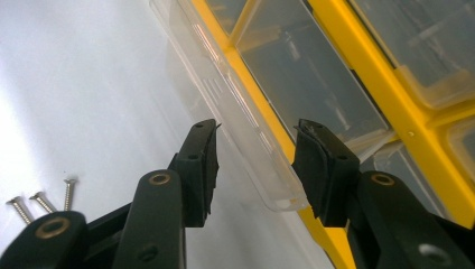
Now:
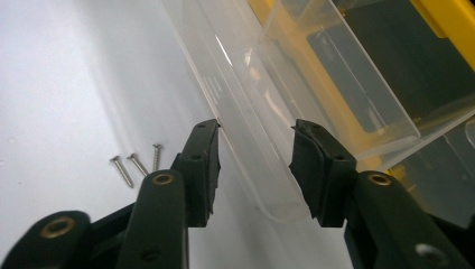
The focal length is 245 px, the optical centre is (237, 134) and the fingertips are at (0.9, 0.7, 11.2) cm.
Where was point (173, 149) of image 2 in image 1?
[90, 182]
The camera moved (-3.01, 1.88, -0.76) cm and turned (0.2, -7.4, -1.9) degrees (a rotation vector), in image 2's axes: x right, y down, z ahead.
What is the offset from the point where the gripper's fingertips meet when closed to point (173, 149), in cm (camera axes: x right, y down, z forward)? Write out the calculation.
Same point in image 1: (90, 182)
Lens distortion: small
With the camera's turn undone = (90, 182) rotated by (-0.2, 7.4, 1.9) degrees = (129, 176)
Shift in x = 129 - 173 = -44 px
Pixels from centre = 129 - 237 = -108 px
Depth = (focal length * move right - pixels from centre * move ahead) / shift = (245 * (-3.01) - (-108) * (-0.76)) / (-44) = (-737.45 - 82.08) / (-44) = -819.53 / (-44) = 18.6 cm
Right of the camera = (x - centre x) * depth / focal length = (173 - 237) * 18.6 / 245 = -4.9 cm
Down from the camera = (y - centre y) * depth / focal length = (149 - 134) * 18.6 / 245 = 1.1 cm
Offset = (right, down, depth) - fingertips = (-4.9, 1.1, 18.6) - (0.9, 0.7, 11.2) = (-5.8, 0.4, 7.4) cm
Is that point where the fingertips would close? no
